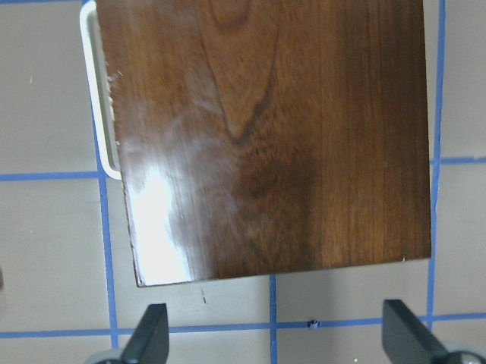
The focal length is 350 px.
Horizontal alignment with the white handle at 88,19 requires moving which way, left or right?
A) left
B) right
A)
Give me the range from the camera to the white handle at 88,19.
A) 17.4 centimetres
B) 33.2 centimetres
B)
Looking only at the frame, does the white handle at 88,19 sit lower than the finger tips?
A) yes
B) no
B)
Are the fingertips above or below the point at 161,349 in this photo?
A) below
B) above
B)
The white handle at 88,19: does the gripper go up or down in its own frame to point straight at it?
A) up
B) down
A)
